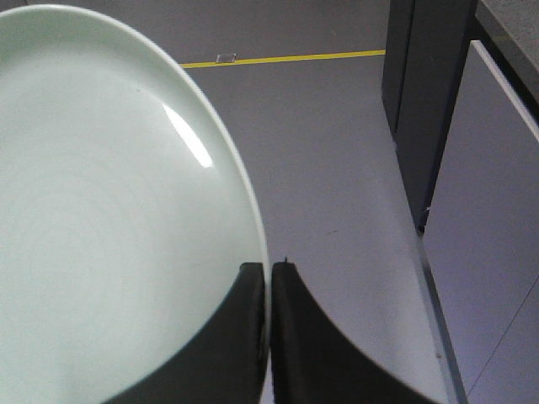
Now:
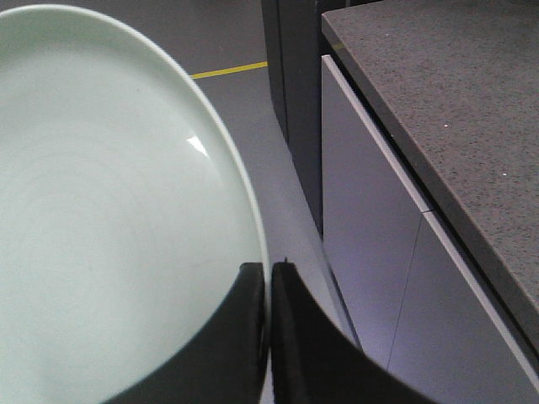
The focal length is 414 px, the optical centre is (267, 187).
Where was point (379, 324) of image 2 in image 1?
[483, 324]
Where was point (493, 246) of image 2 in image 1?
out of view
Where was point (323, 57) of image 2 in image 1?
[473, 43]
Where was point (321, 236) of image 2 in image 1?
[419, 232]
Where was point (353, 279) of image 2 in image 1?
[456, 276]
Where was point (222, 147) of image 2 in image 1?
moved
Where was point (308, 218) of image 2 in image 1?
[405, 211]
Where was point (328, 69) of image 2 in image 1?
[477, 55]
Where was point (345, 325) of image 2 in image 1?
[432, 323]
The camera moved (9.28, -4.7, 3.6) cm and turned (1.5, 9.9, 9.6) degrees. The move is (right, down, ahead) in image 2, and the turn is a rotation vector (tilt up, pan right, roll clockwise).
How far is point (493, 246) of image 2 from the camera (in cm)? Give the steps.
Match in image 1: out of view, so can't triangulate
Estimated depth ≈ 39.5 cm
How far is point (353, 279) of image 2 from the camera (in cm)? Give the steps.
Match in image 1: (456, 276)
Lens distortion: small
Corrected for the turn = (456, 276) rotated by (-1.5, -9.9, -9.6) degrees = (388, 256)
Parallax in x = 388 - 353 = 35 px
Pixels from centre = 388 - 267 = 121 px
Depth = (focal length * move right - pixels from centre * move ahead) / parallax = (414 * 9.28 - 121 * 3.6) / 35 = (3841.92 - 435.6) / 35 = 3406.32 / 35 = 97.3 cm
